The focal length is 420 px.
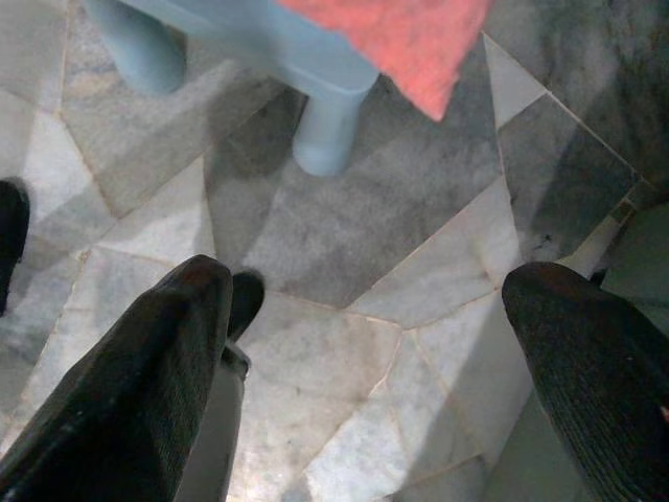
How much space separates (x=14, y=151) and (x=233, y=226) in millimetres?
315

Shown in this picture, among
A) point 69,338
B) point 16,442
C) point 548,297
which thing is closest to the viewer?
point 16,442

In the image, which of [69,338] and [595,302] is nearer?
[595,302]

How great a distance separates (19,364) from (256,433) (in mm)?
349

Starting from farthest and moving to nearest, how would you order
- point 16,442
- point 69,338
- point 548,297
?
point 69,338 > point 548,297 > point 16,442

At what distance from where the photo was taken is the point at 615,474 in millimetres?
64

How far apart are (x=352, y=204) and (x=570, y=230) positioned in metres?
0.365

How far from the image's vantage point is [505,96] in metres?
0.667

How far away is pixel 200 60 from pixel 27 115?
248mm

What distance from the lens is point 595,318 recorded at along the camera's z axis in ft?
0.229

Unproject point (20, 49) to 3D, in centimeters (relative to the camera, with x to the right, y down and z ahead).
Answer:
(-43.1, -27.8, 57.1)

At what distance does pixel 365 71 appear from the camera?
0.328 metres

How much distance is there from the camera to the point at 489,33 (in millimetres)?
658

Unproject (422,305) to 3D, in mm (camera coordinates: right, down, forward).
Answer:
(136, 84, 660)

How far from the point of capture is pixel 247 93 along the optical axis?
61.8 centimetres

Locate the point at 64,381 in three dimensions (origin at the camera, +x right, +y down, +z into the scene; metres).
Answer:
(-0.039, 0.019, 0.061)

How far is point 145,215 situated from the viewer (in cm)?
61.2

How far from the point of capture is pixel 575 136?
2.247 ft

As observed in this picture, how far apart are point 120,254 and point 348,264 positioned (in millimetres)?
332

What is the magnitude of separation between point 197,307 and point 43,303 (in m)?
0.648

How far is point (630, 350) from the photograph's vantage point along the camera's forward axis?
0.063m

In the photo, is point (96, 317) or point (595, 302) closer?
point (595, 302)

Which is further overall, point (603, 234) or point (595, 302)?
point (603, 234)
